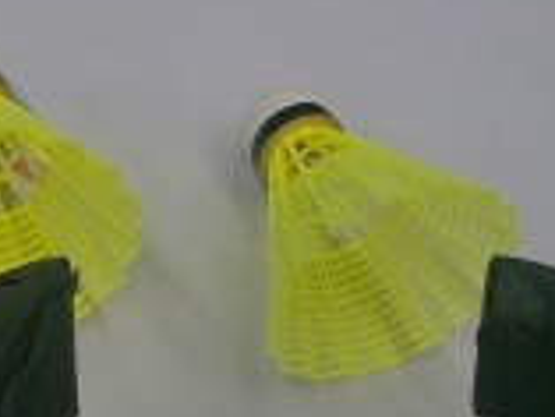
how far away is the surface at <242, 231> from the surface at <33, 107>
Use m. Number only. 0.074
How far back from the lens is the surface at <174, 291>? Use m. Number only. 0.206
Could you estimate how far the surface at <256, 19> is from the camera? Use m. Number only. 0.268
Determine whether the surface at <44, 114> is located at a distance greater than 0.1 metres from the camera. yes
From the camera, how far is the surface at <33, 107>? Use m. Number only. 0.229
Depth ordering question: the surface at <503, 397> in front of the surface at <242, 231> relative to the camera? yes
